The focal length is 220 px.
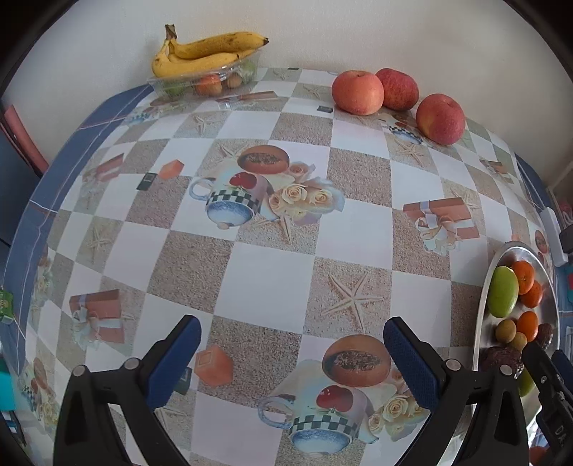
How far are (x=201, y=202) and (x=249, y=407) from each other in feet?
0.58

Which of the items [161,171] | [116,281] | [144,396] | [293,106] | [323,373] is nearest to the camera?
[144,396]

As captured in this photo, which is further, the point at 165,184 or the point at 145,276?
the point at 165,184

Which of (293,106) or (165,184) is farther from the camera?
(293,106)

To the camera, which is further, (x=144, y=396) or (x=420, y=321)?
(x=420, y=321)

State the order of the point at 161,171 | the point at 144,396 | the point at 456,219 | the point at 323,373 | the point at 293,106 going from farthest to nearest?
the point at 293,106
the point at 161,171
the point at 456,219
the point at 323,373
the point at 144,396

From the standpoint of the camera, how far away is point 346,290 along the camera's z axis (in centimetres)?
16.3

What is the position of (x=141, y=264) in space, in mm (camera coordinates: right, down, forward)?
(-134, 11, 166)

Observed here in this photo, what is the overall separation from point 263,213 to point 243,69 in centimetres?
26.2

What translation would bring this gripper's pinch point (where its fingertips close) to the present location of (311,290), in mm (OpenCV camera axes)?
(16, -6, 31)

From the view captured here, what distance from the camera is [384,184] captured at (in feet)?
0.65

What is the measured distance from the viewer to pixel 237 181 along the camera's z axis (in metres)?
0.20

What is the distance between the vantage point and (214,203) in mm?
190

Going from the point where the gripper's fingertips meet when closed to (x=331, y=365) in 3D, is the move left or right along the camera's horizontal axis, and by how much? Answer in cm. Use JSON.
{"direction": "right", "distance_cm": 3.0}

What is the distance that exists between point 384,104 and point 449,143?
0.383 ft

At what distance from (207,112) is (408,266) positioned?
1.021ft

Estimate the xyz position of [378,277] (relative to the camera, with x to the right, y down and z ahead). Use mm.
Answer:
(70, 20, 166)

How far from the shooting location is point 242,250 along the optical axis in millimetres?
173

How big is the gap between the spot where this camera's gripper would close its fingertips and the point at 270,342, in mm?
36

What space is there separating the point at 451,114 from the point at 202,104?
35.7cm

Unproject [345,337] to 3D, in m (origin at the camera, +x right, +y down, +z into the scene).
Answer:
(0.040, 0.062, 0.147)

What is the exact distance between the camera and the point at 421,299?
0.16m

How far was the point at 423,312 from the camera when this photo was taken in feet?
0.51

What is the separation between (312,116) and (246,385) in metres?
0.29

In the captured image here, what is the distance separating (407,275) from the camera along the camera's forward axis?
166 mm

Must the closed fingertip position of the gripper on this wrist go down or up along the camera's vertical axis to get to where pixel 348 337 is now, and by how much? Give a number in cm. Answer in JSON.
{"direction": "down", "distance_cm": 2.7}

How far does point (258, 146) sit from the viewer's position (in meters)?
0.22
